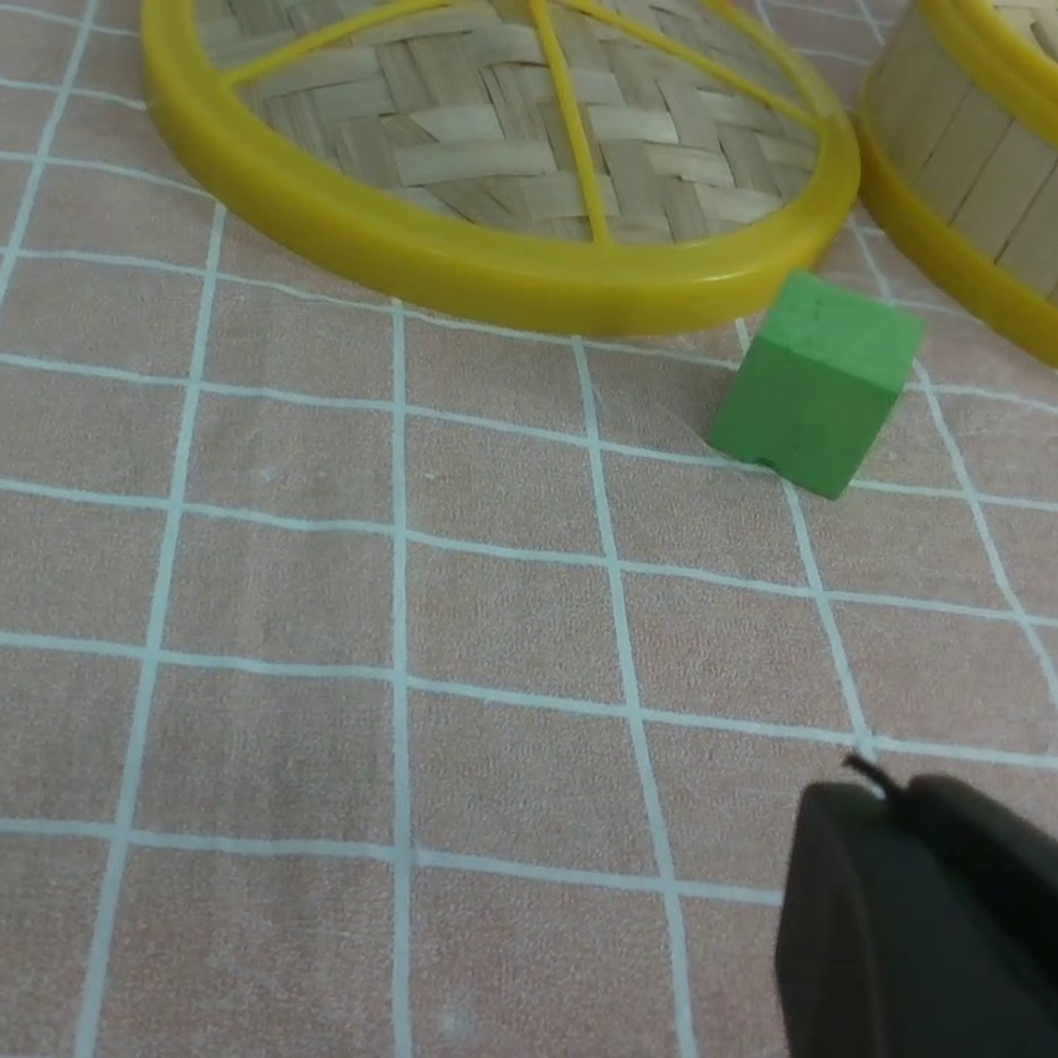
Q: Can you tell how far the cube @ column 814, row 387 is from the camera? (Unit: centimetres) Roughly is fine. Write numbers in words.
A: Thirty-one centimetres
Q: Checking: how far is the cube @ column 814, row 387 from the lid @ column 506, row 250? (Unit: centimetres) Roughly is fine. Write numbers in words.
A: Eight centimetres
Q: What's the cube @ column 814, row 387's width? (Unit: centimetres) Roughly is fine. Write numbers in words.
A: Four centimetres
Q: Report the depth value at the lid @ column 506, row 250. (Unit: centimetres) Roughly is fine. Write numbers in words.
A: Thirty-four centimetres
